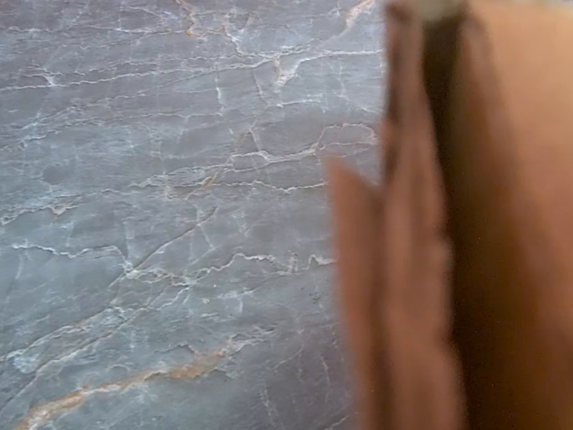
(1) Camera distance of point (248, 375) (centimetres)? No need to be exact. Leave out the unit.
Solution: 18
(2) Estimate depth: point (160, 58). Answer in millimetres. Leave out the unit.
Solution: 299
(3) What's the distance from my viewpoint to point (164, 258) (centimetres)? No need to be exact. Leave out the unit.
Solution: 22
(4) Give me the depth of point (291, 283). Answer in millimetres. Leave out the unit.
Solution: 199
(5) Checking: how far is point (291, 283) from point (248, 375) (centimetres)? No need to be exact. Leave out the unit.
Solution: 4
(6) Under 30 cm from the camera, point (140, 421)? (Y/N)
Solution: Y.
